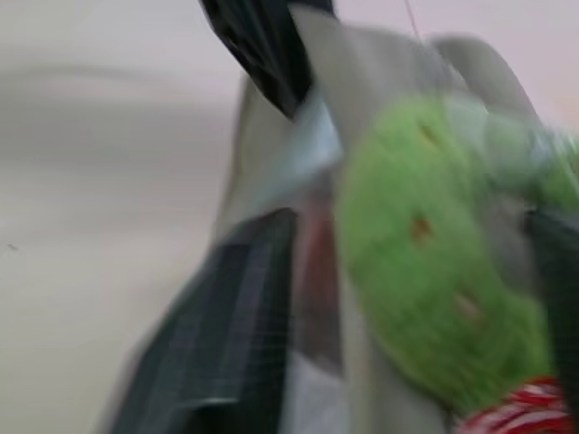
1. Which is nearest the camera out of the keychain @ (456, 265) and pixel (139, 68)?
The keychain @ (456, 265)
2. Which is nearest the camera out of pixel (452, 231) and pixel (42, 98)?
Pixel (452, 231)
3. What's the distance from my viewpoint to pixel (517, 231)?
Around 10.0cm
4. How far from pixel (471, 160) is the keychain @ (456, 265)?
Around 2.2cm
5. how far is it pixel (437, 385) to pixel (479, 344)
Around 1.0cm
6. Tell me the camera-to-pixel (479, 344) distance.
Around 9.3cm
